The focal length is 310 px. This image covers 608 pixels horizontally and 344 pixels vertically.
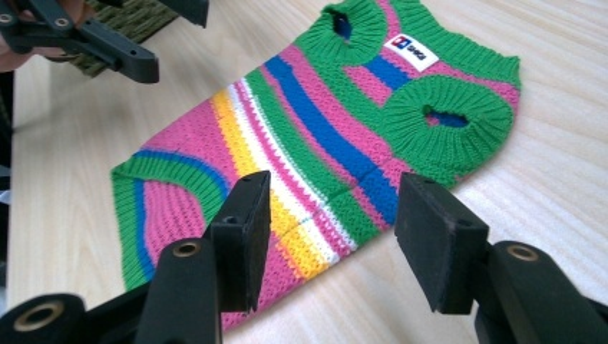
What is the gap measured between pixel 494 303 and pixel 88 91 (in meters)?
0.401

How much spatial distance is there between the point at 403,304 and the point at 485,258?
8.6 cm

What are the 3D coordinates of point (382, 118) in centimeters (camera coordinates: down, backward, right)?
(-3.1, -18.3, 4.6)

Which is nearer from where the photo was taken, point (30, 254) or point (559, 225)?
point (559, 225)

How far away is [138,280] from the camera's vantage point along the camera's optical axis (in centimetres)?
19.4

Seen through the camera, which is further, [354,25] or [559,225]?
[354,25]

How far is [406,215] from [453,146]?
0.082 metres

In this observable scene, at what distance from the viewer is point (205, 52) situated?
0.960 feet

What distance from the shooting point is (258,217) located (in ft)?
0.272

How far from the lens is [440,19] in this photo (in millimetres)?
214

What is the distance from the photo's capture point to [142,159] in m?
0.236

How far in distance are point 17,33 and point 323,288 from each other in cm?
20.5

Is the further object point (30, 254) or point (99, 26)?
point (30, 254)

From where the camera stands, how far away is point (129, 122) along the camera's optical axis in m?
0.284

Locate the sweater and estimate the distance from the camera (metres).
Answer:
(323, 135), 0.194 metres

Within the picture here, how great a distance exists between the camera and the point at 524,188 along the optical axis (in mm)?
148

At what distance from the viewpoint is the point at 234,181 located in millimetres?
201

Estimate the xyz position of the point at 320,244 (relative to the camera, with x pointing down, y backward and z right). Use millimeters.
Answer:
(37, -161, 9)
